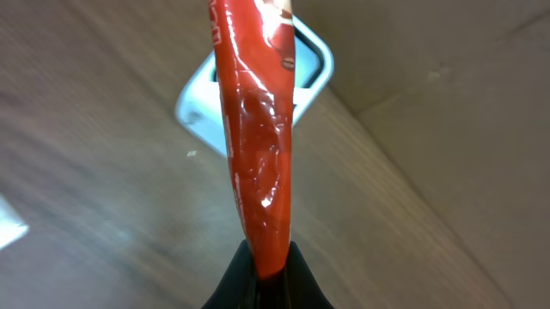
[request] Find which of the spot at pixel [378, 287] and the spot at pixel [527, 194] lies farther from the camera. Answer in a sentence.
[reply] From the camera's viewpoint, the farther of the spot at pixel [378, 287] and the spot at pixel [527, 194] is the spot at pixel [378, 287].
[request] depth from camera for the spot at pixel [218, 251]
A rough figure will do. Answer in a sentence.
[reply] In camera coordinates, the spot at pixel [218, 251] has a depth of 26 cm.
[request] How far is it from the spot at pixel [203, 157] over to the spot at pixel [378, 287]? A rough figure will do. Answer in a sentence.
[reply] Taking depth into account, the spot at pixel [203, 157] and the spot at pixel [378, 287] are 24 cm apart.
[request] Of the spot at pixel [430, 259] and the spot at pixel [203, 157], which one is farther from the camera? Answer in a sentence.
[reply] Measured from the camera, the farther of the spot at pixel [203, 157] and the spot at pixel [430, 259] is the spot at pixel [430, 259].
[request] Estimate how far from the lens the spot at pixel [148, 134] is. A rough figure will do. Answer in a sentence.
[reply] The camera's distance to the spot at pixel [148, 134] comes out to 26 cm.
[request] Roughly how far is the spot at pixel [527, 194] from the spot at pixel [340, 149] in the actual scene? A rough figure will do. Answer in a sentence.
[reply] The distance of the spot at pixel [527, 194] from the spot at pixel [340, 149] is about 18 cm.
